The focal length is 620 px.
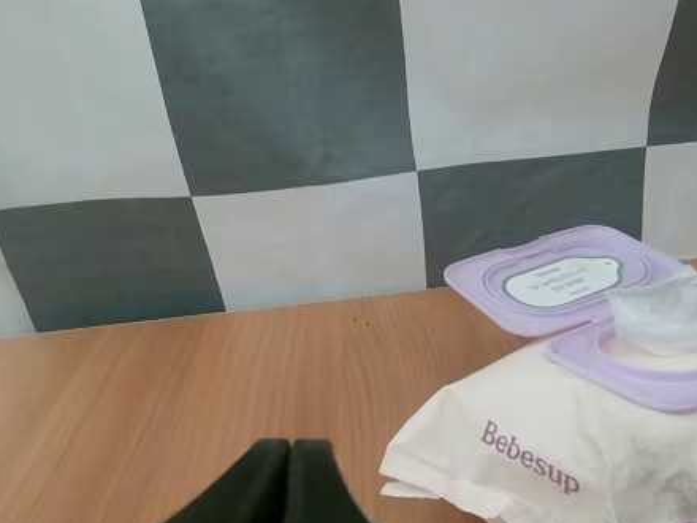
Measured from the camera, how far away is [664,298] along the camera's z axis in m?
0.238

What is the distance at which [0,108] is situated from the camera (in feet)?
1.326

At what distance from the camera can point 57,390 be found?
0.396 meters

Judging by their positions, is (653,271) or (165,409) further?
(165,409)

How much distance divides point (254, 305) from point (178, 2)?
0.683 ft

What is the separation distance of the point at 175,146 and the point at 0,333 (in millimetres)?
217

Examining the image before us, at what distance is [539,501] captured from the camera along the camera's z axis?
0.211 m

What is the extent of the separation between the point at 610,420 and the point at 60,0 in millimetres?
373

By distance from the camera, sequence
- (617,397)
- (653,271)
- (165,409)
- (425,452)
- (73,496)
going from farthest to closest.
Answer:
(165,409)
(73,496)
(653,271)
(425,452)
(617,397)

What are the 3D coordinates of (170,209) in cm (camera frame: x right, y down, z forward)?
(-12.3, -3.5, 43.2)

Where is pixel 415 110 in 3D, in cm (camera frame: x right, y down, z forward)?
(4.3, -9.6, 40.0)

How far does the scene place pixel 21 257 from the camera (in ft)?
1.483

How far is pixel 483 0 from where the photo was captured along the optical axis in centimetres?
36.4

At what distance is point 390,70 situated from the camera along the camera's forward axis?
38.8 centimetres

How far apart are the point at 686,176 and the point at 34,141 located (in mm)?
436

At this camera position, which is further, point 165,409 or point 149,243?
point 149,243

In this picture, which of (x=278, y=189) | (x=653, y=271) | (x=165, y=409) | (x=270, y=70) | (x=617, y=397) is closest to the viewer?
(x=617, y=397)

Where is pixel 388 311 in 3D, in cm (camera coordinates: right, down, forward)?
(2.8, 3.4, 42.0)

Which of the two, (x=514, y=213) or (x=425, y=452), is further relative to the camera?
(x=514, y=213)

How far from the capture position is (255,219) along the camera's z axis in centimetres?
43.4

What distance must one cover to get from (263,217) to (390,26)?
15.0 centimetres

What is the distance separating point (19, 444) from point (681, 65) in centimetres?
45.3

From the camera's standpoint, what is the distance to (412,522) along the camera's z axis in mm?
261
